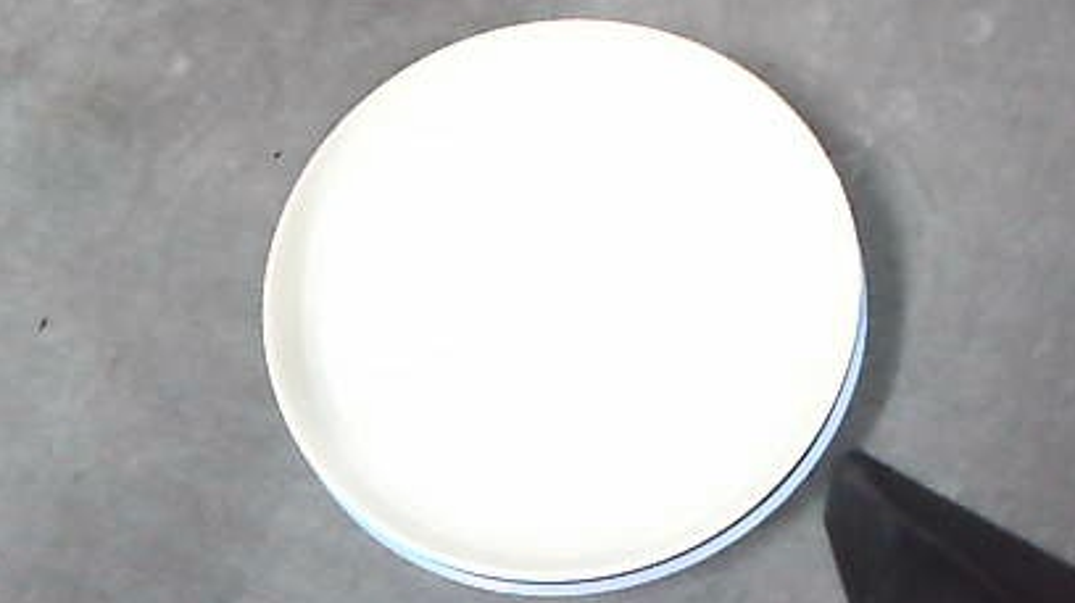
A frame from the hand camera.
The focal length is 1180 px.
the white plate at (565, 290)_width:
20.7 cm
